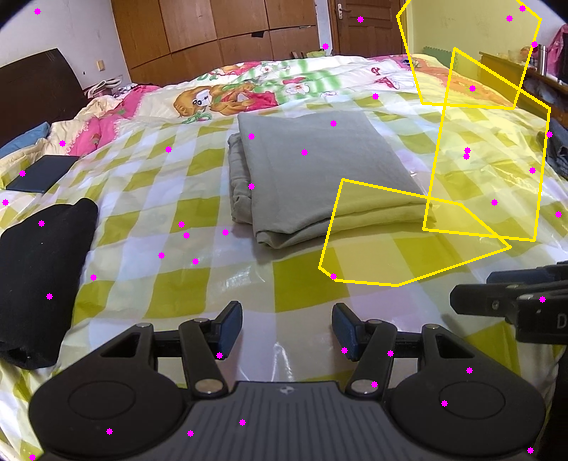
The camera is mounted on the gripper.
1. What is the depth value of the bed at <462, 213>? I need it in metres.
Roughly 0.237 meters.
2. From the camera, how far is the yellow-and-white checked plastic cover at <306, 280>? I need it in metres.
Close to 0.200 meters.
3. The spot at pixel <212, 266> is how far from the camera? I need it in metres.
0.225 meters from the camera.
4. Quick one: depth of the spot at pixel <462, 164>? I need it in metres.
0.306 meters or so.
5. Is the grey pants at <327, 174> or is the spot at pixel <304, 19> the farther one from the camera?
The spot at pixel <304, 19> is further away.
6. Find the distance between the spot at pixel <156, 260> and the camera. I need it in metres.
It's 0.237 meters away.
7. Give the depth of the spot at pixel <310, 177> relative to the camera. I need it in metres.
Approximately 0.264 meters.
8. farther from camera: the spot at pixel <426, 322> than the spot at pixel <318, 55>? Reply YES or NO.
NO.
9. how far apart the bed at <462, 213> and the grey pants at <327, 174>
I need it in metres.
0.153 meters
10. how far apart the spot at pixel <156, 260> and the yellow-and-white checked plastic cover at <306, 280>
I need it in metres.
It comes to 0.146 meters.
